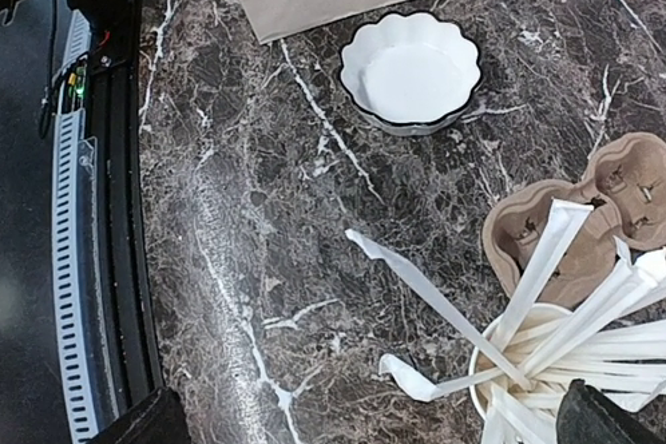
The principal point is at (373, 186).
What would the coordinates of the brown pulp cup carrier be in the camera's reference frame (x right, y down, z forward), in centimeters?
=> (26.5, 0.0, 40.2)
